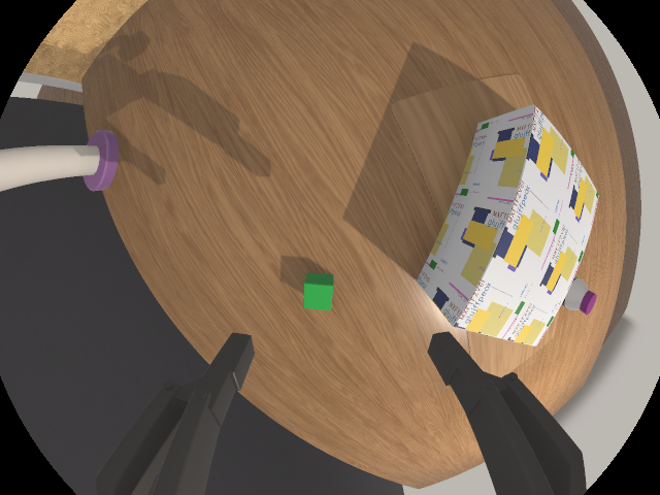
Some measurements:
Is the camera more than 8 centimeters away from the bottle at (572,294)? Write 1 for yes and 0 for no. 1
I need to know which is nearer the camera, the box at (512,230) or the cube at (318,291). It looks like the box is nearer.
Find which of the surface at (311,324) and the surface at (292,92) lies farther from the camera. The surface at (311,324) is further.
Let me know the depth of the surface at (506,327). It's roughly 14.0 centimeters from the lens.
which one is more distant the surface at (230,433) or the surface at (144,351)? The surface at (230,433) sits farther back.
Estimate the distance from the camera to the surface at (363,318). Roughly 23.5 centimeters from the viewpoint.
